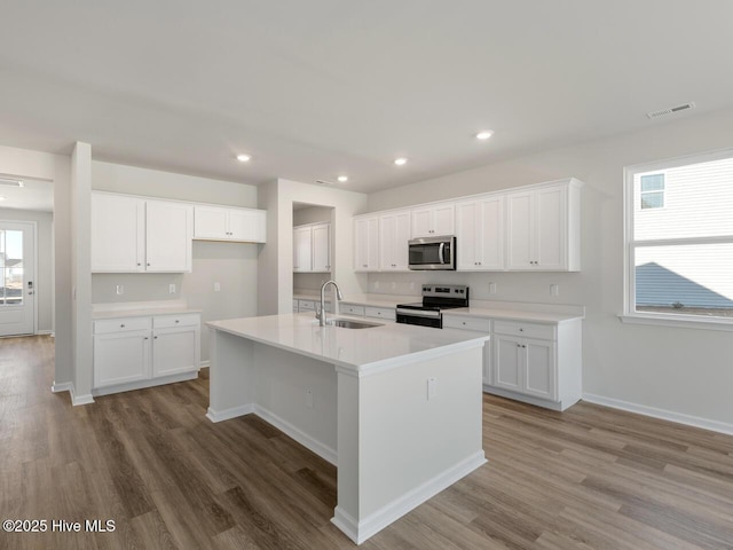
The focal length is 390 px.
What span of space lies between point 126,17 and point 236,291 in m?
4.06

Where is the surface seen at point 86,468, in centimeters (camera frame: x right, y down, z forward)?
(-189, 130, 266)

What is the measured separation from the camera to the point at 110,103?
3023 mm

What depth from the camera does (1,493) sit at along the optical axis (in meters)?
2.34

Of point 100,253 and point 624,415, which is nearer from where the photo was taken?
point 624,415

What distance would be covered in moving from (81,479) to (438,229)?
4.15 m

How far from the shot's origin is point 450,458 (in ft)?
8.24

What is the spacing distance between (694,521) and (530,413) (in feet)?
5.26

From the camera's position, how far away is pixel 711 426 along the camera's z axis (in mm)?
3270

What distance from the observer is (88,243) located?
3.99 meters

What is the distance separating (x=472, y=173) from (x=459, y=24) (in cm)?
306

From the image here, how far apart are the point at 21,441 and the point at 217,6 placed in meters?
3.43

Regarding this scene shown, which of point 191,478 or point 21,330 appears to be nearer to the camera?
point 191,478

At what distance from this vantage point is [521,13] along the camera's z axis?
78.7 inches

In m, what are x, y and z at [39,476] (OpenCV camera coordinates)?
(-2.11, 1.30, 2.54)

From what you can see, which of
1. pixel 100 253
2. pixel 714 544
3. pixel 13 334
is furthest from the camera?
pixel 13 334

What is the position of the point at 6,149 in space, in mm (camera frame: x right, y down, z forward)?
(-3633, -1265, 3973)

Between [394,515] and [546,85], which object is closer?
[394,515]

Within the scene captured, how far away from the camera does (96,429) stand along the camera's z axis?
3.31 metres

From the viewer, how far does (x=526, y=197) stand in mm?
4133

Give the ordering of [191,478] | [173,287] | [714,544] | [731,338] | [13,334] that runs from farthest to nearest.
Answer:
[13,334] > [173,287] > [731,338] > [191,478] > [714,544]

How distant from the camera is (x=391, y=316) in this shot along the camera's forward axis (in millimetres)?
5188

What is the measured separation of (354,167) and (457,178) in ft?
4.55
